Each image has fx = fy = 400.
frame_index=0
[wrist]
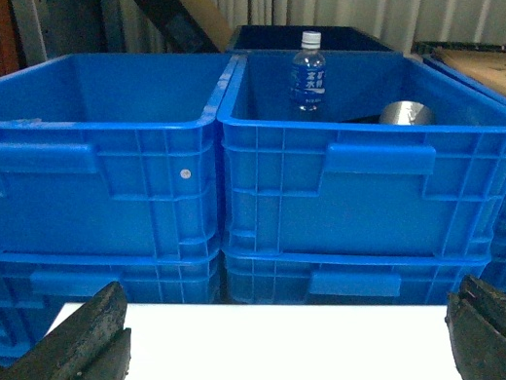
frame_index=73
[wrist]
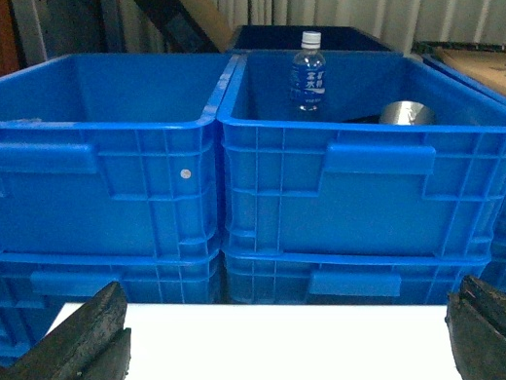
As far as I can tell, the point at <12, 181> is 392mm from the camera.
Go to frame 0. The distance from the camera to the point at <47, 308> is 474mm.
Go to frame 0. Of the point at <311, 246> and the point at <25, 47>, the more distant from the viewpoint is the point at <25, 47>.
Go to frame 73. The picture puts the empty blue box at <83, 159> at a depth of 366mm.
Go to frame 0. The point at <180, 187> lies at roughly 390mm from the camera.
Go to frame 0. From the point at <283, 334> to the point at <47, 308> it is 292mm.
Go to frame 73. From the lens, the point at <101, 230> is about 418mm away.
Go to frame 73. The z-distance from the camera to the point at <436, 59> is 727mm.
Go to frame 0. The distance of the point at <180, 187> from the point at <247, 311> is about 162mm.
